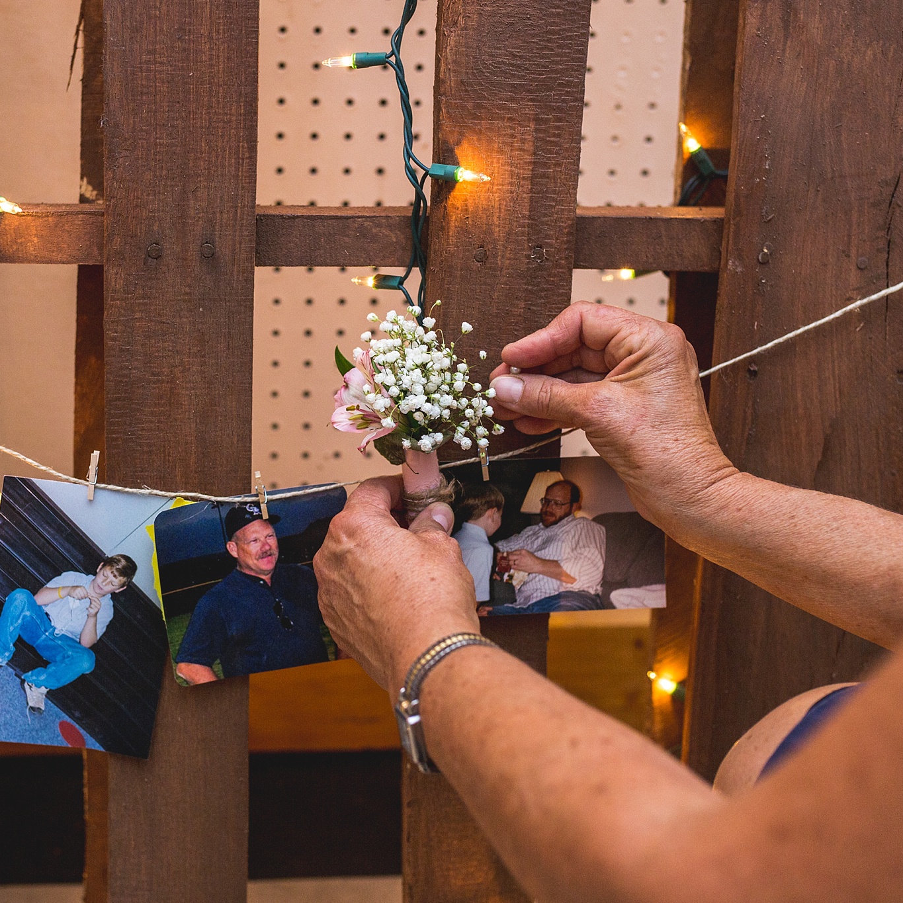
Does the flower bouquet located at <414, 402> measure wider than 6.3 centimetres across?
yes

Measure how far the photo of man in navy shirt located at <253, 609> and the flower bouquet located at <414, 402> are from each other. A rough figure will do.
17 centimetres

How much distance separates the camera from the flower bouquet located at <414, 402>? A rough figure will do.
63 centimetres

